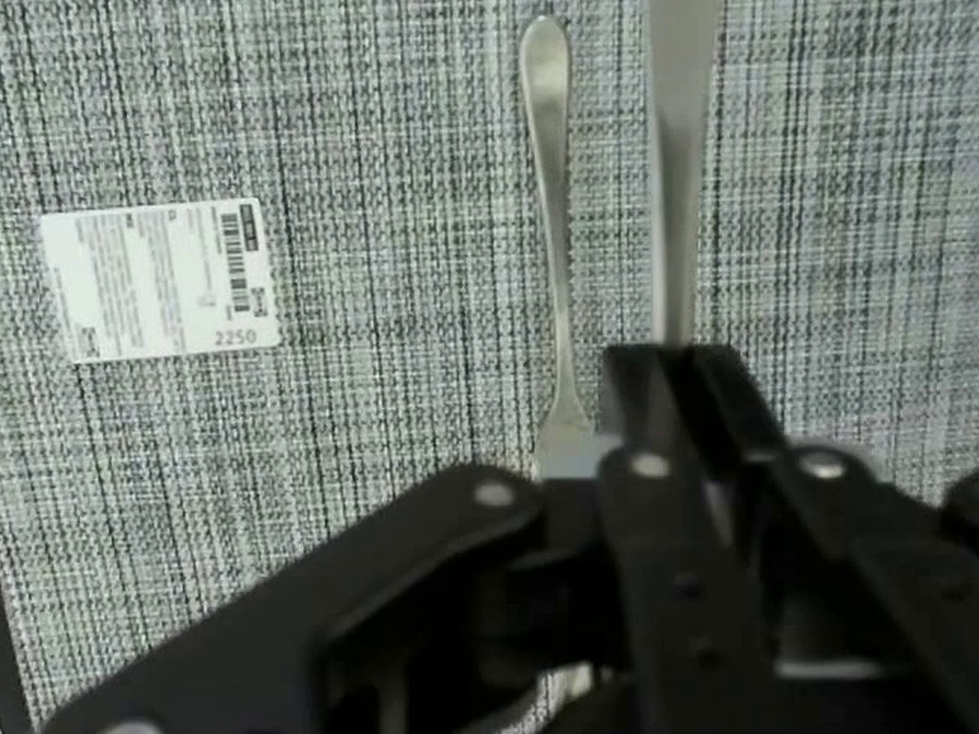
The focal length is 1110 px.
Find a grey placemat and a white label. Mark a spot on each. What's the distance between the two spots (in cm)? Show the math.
Grey placemat: at (159, 59), depth ≈ 29.4 cm
White label: at (159, 271), depth ≈ 31.4 cm
Gap across the image ≈ 5.6 cm
Depth gap = 31.4 - 29.4 = 2.0 cm
Distance = √(gap across the image² + depth gap²) = √(5.6² + 2.0²) = 5.9 cm
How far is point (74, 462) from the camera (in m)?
0.333
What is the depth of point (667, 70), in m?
0.163
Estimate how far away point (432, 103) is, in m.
0.303
